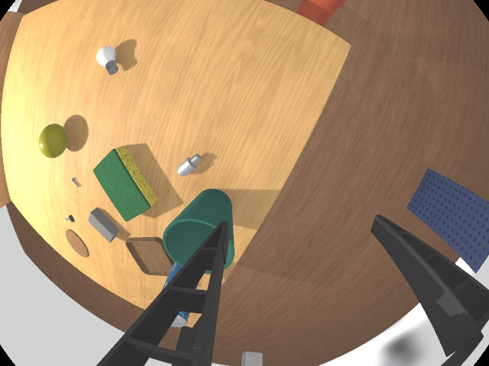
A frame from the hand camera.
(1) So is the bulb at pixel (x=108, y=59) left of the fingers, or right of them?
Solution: Left.
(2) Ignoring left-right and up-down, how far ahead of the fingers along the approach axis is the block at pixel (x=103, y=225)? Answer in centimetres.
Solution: 12.8 centimetres.
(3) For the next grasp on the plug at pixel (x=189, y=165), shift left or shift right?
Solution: Left.
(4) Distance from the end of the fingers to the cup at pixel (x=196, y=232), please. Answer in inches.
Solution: 7.0 inches.
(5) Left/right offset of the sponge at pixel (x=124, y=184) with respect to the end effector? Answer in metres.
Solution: 0.221 metres left.
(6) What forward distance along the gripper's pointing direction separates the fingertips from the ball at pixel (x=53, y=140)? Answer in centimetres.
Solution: 10.2 centimetres.
